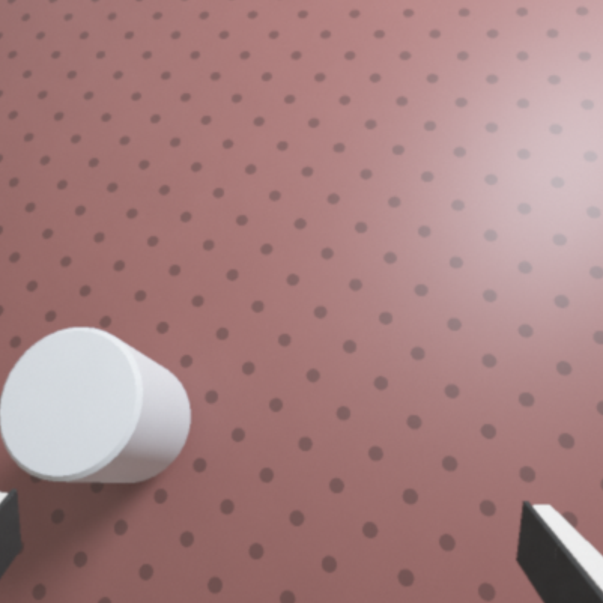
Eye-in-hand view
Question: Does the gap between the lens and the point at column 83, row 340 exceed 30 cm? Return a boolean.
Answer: False

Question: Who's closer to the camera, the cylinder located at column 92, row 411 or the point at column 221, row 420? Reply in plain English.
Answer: Should be the cylinder located at column 92, row 411.

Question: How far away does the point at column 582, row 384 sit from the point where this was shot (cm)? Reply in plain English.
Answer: Roughly 20.5 cm from the viewpoint.

